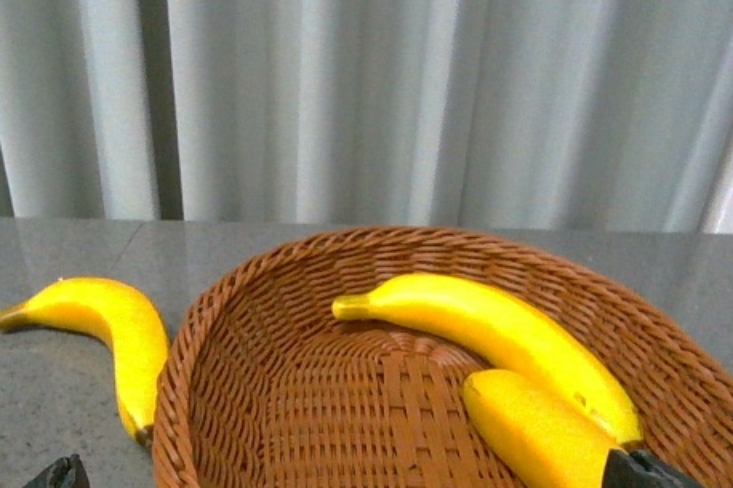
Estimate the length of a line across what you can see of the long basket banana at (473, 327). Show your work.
Actual size ≈ 15.6 cm
Edges: (380, 287), (626, 394)
Apparent size = √((626 − 380)² + (394 − 287)²) = 268 px
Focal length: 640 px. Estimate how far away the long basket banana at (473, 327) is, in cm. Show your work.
Depth = focal length × actual size ÷ apparent size = 640 × 15.6 ÷ 268 = 37.3 cm
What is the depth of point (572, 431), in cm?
28.1
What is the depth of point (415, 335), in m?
0.416
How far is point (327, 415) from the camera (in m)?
0.351
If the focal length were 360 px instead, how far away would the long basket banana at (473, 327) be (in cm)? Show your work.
Depth = focal length × actual size ÷ apparent size = 360 × 15.6 ÷ 268 = 21.0 cm
